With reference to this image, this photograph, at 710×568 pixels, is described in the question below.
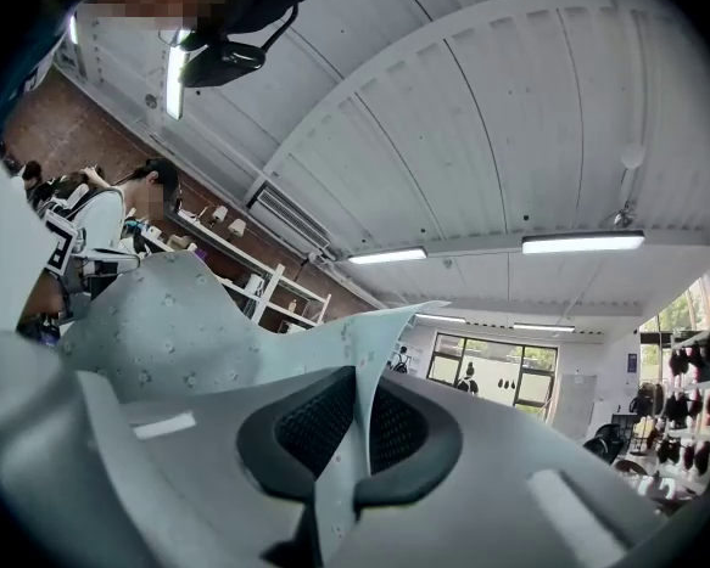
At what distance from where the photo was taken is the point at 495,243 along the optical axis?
1.691 metres

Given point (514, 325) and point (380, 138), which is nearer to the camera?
point (380, 138)

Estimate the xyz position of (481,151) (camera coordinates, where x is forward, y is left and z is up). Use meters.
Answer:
(1.064, -0.980, 1.034)

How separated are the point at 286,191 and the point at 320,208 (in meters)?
0.528

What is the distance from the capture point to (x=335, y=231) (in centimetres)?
291.1

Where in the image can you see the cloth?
[177, 330]

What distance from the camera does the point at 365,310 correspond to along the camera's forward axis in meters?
4.945

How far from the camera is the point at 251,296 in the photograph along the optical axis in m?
2.281

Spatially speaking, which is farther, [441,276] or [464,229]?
[441,276]

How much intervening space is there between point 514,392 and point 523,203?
5.115 metres

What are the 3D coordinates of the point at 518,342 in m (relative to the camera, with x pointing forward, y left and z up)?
(3.949, -4.509, -1.638)

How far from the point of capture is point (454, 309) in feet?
11.831

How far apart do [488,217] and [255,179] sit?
3.069 metres

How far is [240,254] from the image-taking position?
85.74 inches

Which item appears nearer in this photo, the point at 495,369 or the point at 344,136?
the point at 344,136

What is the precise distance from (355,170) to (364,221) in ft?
2.622

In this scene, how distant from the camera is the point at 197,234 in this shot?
205.9 centimetres

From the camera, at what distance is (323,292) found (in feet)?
12.987
